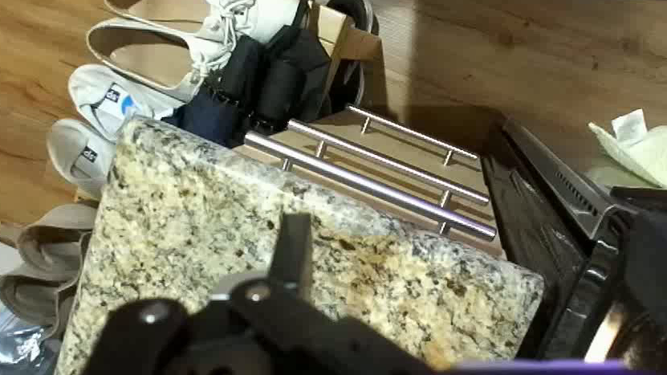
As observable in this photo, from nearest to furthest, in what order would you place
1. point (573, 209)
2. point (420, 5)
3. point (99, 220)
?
point (573, 209) < point (99, 220) < point (420, 5)

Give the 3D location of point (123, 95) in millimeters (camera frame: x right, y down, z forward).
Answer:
(-273, -119, 781)

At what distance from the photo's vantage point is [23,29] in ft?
4.446

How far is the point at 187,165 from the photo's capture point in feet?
1.222

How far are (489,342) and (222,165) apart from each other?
19.6 centimetres

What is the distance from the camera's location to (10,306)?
769 millimetres

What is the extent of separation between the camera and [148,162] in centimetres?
37.8

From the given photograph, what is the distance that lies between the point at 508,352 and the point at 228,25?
1.742 feet

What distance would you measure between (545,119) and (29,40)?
3.753 feet

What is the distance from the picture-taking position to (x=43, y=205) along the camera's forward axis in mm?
1419

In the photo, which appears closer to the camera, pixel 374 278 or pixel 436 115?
pixel 374 278

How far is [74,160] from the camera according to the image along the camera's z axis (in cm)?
84.0

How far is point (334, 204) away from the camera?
362 mm

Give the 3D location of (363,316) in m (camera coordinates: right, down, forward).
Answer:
(0.019, 0.081, 0.369)

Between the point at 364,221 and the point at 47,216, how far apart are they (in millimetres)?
589

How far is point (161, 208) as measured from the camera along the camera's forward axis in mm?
382

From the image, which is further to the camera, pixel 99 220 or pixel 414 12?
pixel 414 12

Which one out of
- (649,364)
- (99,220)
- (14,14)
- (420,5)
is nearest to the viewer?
(649,364)

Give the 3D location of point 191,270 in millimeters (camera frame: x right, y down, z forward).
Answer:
(-91, 53, 385)

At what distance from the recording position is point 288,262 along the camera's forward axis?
131 mm

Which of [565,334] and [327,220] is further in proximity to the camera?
[327,220]

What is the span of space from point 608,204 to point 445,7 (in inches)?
37.20

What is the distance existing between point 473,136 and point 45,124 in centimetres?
96.5
